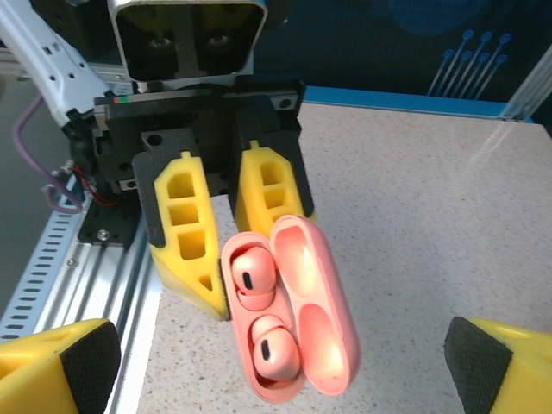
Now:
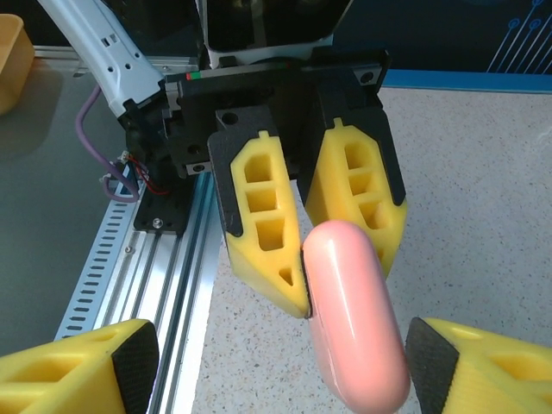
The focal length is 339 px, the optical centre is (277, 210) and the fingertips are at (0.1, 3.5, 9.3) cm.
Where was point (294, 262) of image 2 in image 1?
[213, 270]
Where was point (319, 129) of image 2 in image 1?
[238, 150]
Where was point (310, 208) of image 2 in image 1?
[238, 219]
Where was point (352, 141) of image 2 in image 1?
[267, 161]
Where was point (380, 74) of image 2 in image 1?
[297, 101]
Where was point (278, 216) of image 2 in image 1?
[199, 229]
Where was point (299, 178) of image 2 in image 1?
[229, 192]
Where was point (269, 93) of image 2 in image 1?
[193, 117]
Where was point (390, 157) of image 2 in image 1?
[301, 175]
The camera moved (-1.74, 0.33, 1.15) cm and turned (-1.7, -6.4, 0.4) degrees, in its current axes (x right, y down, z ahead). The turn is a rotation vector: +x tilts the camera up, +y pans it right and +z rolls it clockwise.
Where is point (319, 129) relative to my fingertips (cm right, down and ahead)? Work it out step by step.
Same point in image 1: (238, 150)
Lens distortion: small
Without the rotation = (238, 150) rotated by (1.7, 6.4, -0.4) degrees = (275, 140)
Shift in x = 275 - 319 = -44 px
Pixels from centre = 275 - 277 = -2 px
Depth = (focal length · move right - pixels from centre · move ahead) / shift = (339 · (-1.74) - (-2) · 1.15) / (-44) = (-589.86 - (-2.3)) / (-44) = -587.56 / (-44) = 13.4 cm
Right of the camera = (x - centre x) · depth / focal length = (319 - 277) · 13.4 / 339 = 1.7 cm
Down from the camera = (y - centre y) · depth / focal length = (129 - 210) · 13.4 / 339 = -3.2 cm
Offset = (right, down, depth) - fingertips = (1.7, -3.2, 13.4) - (0.1, 3.5, 9.3) = (1.6, -6.7, 4.1) cm
Would closing now pinch that exact spot? no
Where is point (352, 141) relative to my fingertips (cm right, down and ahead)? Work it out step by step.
Same point in image 1: (267, 161)
Lens distortion: small
Without the rotation = (267, 161) rotated by (1.7, 6.4, -0.4) degrees = (305, 150)
Shift in x = 305 - 352 = -47 px
Pixels from centre = 305 - 277 = 28 px
Depth = (focal length · move right - pixels from centre · move ahead) / shift = (339 · (-1.74) - 28 · 1.15) / (-47) = (-589.86 - 32.2) / (-47) = -622.06 / (-47) = 13.2 cm
Right of the camera = (x - centre x) · depth / focal length = (352 - 277) · 13.2 / 339 = 2.9 cm
Down from the camera = (y - centre y) · depth / focal length = (141 - 210) · 13.2 / 339 = -2.7 cm
Offset = (right, down, depth) - fingertips = (2.9, -2.7, 13.2) - (0.1, 3.5, 9.3) = (2.8, -6.2, 3.9) cm
Would closing now pinch that exact spot? no
